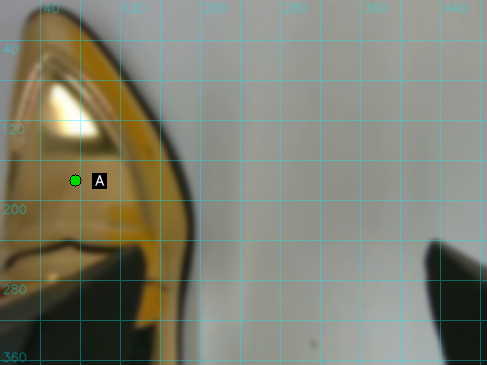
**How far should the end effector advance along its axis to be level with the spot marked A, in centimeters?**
roughly 8.1 cm

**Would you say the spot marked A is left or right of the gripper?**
left

